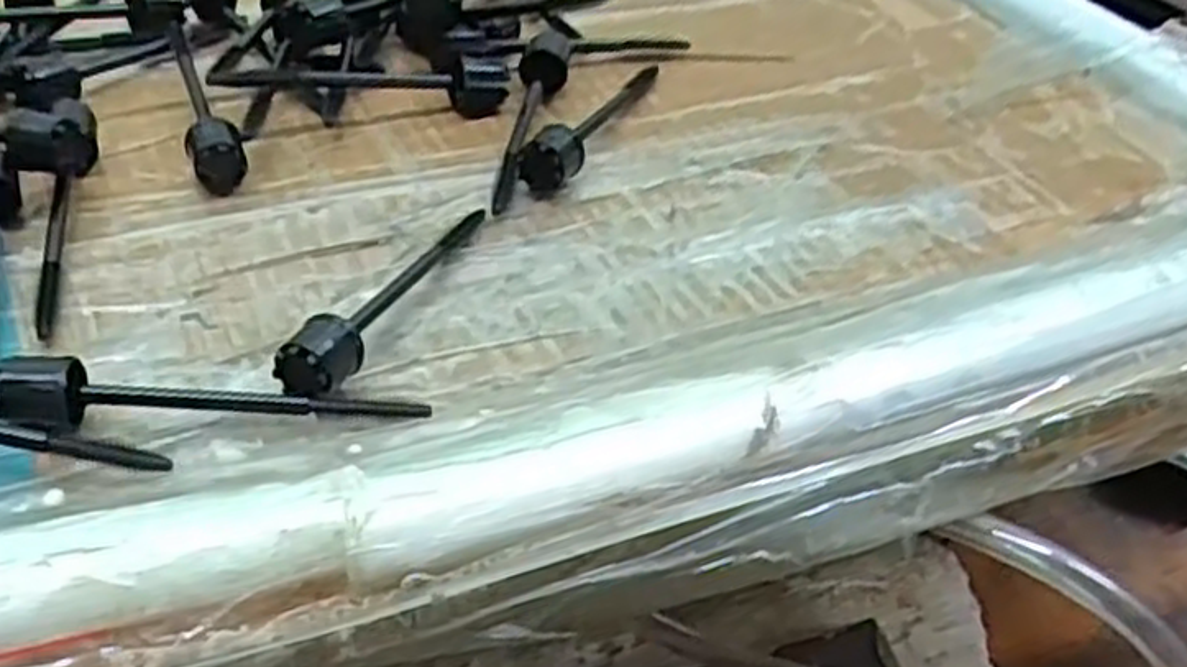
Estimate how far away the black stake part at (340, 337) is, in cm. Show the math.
Endpoints: (290, 395), (476, 210)
Real size ≈ 6.2 cm
Size in the image = sqrt((476 - 290)^2 + (395 - 210)^2) = 262 px
Focal length ≈ 1130 px
Distance from the camera = focal length * real size / size in the image = 1130 * 6.2 / 262 = 26.7 cm
